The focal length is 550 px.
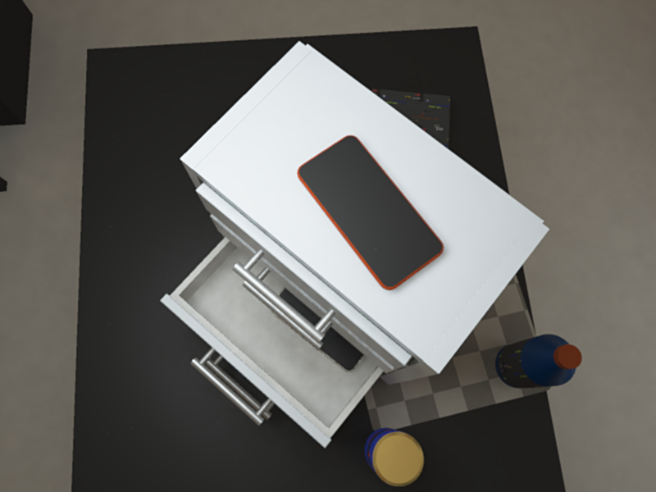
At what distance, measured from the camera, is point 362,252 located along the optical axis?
0.53 m

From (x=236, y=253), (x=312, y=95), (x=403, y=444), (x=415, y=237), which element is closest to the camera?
(x=415, y=237)

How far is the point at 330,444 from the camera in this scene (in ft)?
2.69

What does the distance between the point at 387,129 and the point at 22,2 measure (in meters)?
1.70

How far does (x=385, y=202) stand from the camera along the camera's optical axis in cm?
54.7

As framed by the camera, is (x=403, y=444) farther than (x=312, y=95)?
Yes

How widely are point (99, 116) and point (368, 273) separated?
2.166 feet

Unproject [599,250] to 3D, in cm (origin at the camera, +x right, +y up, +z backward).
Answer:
(82.1, -1.4, -165.5)

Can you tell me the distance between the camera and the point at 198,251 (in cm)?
89.6

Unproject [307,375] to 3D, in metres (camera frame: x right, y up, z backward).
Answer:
(-0.028, -0.177, -0.745)

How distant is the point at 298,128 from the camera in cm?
57.5

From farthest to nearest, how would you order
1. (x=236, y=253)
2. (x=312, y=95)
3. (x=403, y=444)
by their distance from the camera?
(x=236, y=253)
(x=403, y=444)
(x=312, y=95)

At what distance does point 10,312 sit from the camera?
1.56m

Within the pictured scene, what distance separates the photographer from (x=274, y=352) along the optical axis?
75.3 centimetres

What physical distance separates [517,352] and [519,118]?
1.20 m

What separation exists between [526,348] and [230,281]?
1.369 feet

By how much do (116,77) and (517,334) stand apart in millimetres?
818

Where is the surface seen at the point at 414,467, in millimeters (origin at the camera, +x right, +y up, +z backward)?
(110, -283, -700)

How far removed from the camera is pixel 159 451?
31.94 inches

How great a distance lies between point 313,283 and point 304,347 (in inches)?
9.04

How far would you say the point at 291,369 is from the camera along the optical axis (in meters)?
0.75

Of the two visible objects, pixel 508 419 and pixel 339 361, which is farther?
pixel 508 419
